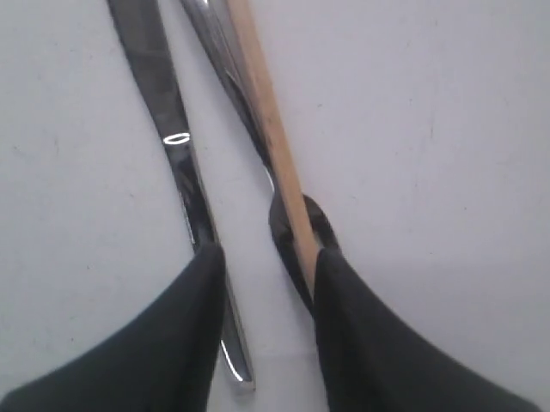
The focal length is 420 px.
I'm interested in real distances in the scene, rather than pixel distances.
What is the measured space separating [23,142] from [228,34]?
85 millimetres

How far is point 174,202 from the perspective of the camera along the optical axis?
16.2cm

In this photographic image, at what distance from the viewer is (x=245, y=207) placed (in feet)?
0.536

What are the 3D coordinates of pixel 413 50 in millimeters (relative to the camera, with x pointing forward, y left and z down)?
(156, -51, -50)

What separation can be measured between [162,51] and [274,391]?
0.463 ft

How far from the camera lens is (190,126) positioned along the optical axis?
0.158 m

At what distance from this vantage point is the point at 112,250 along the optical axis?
165 millimetres

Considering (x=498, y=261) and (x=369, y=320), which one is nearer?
(x=369, y=320)

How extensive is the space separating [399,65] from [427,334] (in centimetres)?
10.8

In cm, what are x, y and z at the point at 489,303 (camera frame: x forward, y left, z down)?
(17.3, -8.7, 4.7)

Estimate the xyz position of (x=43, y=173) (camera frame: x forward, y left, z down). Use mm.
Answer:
(159, 86, -5)

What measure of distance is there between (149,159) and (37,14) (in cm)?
6.3

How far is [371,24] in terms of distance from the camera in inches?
6.05

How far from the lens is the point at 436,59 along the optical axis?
6.16 inches

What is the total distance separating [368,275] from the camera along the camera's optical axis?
0.555 feet

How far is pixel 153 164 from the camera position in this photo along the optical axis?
0.524 feet

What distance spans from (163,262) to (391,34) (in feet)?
0.397

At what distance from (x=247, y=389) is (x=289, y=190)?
0.088m

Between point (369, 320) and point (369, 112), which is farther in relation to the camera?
point (369, 112)

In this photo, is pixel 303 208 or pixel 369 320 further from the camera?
pixel 303 208

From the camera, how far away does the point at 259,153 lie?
0.511 ft
